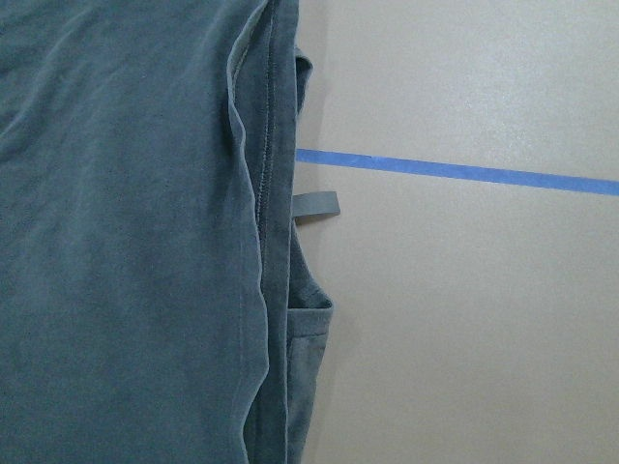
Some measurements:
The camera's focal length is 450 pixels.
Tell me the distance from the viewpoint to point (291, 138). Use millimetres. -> 306 millimetres
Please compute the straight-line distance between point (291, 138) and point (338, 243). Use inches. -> 3.1 inches
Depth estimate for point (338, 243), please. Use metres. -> 0.294 metres
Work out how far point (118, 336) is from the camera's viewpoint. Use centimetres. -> 27.6 centimetres
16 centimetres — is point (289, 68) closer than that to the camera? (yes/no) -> no
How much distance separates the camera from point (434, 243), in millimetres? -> 286 millimetres
